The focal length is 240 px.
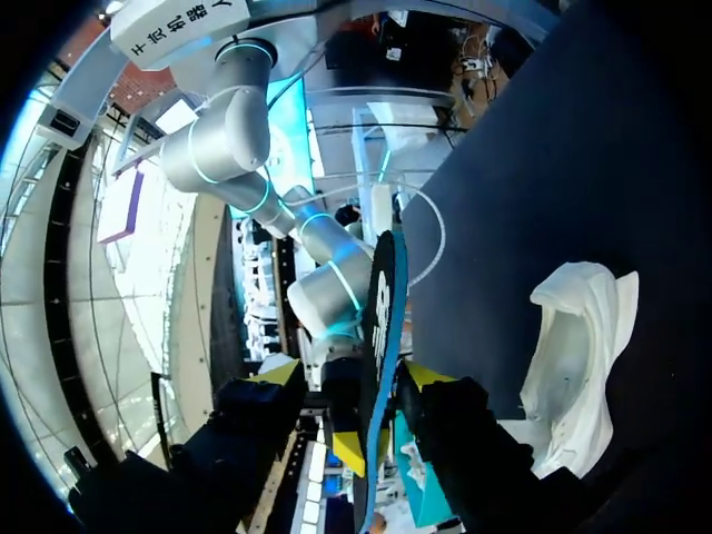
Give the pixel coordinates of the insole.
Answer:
[376, 333]

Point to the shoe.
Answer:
[573,356]

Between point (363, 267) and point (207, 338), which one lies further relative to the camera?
point (207, 338)

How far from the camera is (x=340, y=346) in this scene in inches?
13.24

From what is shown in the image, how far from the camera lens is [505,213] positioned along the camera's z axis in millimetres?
314

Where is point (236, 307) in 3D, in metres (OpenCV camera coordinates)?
(-3.330, 0.995, 6.034)

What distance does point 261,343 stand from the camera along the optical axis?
5.869 metres

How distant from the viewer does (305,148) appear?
1.390 metres

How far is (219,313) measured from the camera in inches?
222.62

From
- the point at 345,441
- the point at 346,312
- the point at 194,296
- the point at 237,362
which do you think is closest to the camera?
the point at 345,441

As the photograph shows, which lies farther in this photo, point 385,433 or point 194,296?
point 194,296

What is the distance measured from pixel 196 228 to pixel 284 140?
5283 millimetres

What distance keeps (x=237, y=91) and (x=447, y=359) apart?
29.75 inches

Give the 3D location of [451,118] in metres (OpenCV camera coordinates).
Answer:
(0.829, -1.316, 1.575)

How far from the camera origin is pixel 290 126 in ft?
4.275

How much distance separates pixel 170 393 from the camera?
4.017 meters

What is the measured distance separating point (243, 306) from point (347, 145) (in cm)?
498.0

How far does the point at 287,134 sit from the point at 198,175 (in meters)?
1.320

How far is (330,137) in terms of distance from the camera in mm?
3329
